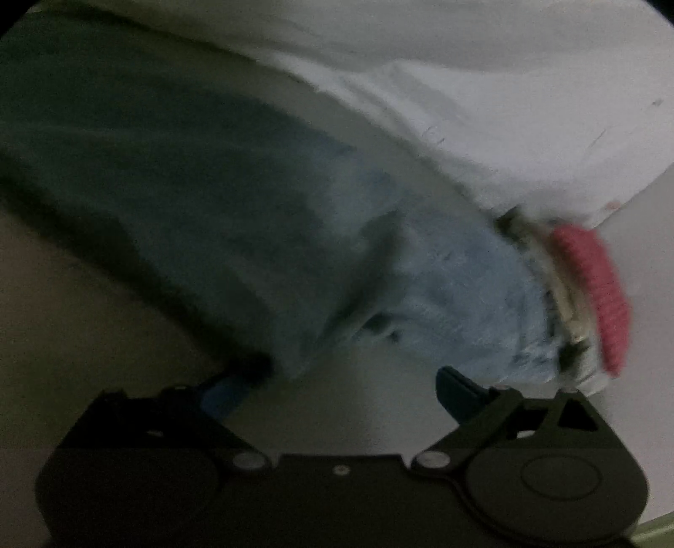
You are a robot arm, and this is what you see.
Checking: how far is the spot at pixel (582,250) from my camera right now?
Options: 349mm | 745mm
349mm
How far apart are the spot at pixel (582,250) and the spot at pixel (196,41) in real space, point to point?
Options: 316mm | 637mm
637mm
Of the spot at pixel (196,41) and the spot at pixel (585,185), which one is farther from the camera?
Options: the spot at pixel (585,185) | the spot at pixel (196,41)
the spot at pixel (585,185)
In the actual world, the spot at pixel (199,54) is how far from the spot at pixel (332,55)?
Options: 58mm | 325mm | 183mm | 103mm
183mm
